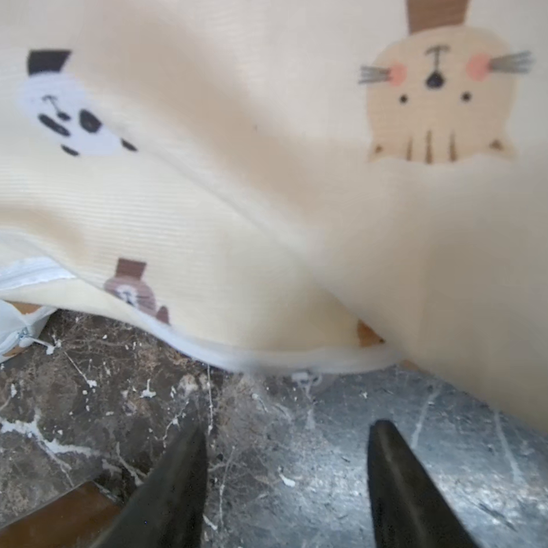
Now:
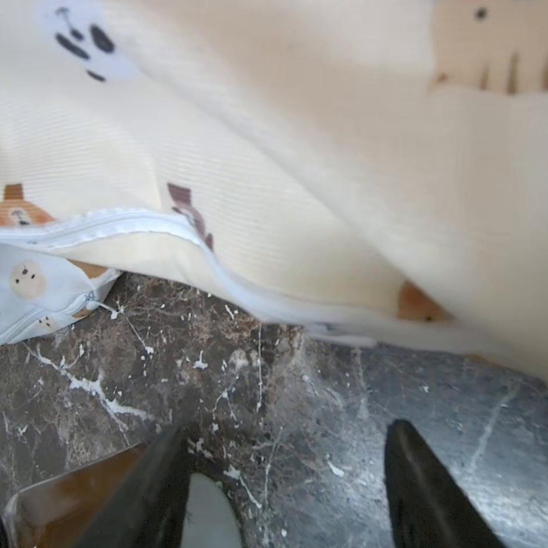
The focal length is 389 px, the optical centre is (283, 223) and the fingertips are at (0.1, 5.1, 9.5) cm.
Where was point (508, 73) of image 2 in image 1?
[426, 147]
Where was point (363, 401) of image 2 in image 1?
[309, 412]
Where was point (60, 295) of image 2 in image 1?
out of view
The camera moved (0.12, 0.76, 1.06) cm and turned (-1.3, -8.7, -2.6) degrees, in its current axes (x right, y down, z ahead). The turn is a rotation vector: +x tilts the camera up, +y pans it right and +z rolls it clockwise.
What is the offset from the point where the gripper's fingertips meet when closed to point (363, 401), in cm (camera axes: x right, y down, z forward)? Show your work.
In image 1: (309, 412)
Lens distortion: small
Corrected for the turn = (309, 412) rotated by (1.3, 8.7, 2.6) degrees = (360, 407)
Parallax in y = 407 - 401 = 6 px, too small to triangulate
Depth ≈ 18.2 cm
Right of the camera ≈ 3.7 cm
Down from the camera ≈ 7.8 cm
From the fingertips = (right, down, depth) - fingertips = (3.7, 7.8, 18.2) - (0.1, 5.1, 9.5) = (3.6, 2.7, 8.7) cm
Between the fingers? no
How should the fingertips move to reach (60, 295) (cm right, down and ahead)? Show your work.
In image 1: out of view, so can't triangulate
Depth ≈ 29.9 cm
Right of the camera ≈ -17.1 cm
Down from the camera ≈ 5.2 cm
From the fingertips = (right, down, depth) - fingertips = (-17.1, 5.2, 29.9) - (0.1, 5.1, 9.5) = (-17.2, 0.1, 20.4) cm
Between the fingers? no
